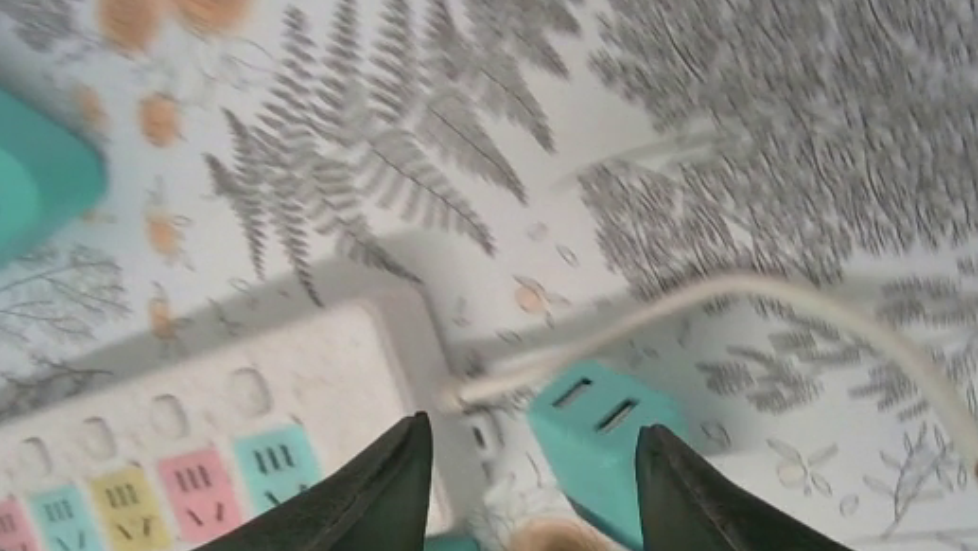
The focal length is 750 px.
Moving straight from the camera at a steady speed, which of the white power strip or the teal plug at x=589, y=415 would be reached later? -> the white power strip
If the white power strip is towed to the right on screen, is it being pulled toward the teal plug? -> yes
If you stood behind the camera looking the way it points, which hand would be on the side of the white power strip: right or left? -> left
